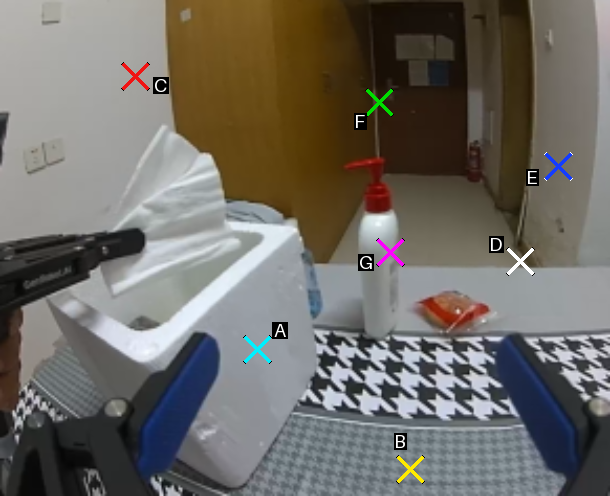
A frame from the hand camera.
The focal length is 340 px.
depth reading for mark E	1.20 meters
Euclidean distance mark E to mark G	1.45 meters
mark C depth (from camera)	1.20 meters
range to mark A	0.24 meters
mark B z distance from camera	0.22 meters
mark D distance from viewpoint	1.75 meters
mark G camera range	0.33 meters
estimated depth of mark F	3.46 meters
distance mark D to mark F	2.48 meters
